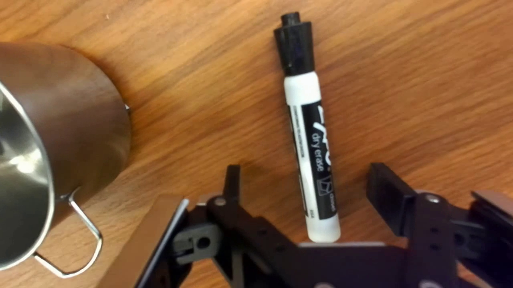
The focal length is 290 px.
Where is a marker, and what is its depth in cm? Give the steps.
Position in the image: (310, 148)
Opposite edges: (292, 130), (324, 125)
Span in pixels = √((324 − 292)² + (130 − 125)²) = 32 px
True span ≈ 1.7 cm
Distance from the camera = focal length × true span ÷ span in pixels = 290 × 1.7 ÷ 32 = 15.4 cm
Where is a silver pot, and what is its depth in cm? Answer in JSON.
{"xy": [92, 120], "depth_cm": 13.7}
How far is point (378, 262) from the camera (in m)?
0.086
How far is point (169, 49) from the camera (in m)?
0.158
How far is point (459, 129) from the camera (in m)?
0.155
